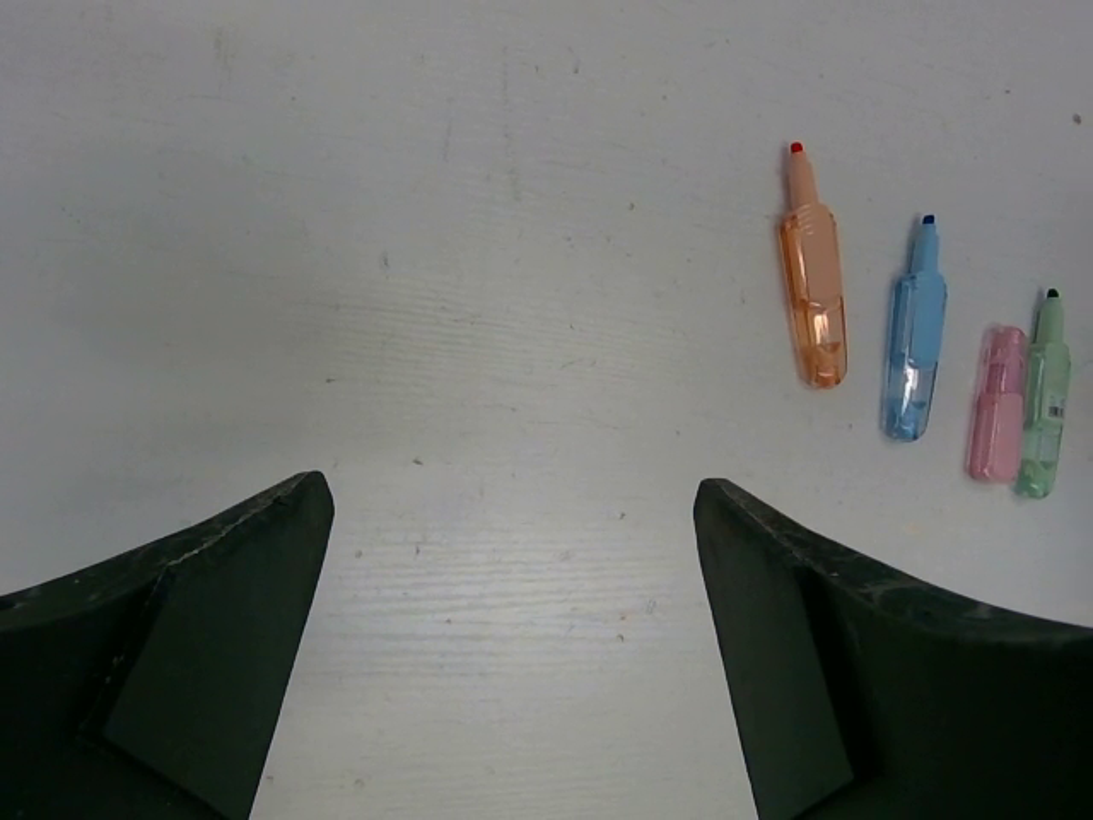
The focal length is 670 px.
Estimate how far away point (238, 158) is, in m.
0.250
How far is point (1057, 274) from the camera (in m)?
0.382
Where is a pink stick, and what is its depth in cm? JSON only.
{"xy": [994, 402], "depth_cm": 35.8}
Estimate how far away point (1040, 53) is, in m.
0.373
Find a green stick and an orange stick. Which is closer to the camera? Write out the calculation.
Green stick: pixel (1042, 402), depth ≈ 36.6 cm
Orange stick: pixel (813, 289), depth ≈ 31.6 cm
Depths: 31.6 < 36.6
Closer to the camera: orange stick
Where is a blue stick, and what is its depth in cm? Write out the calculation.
Position in the image: (916, 333)
Edge pixels: (903, 439), (928, 215)
Apparent span = √((928 − 903)² + (439 − 215)²) = 225 px
True span ≈ 11.7 cm
Depth = focal length × true span / apparent span = 670 × 11.7 / 225 = 34.8 cm
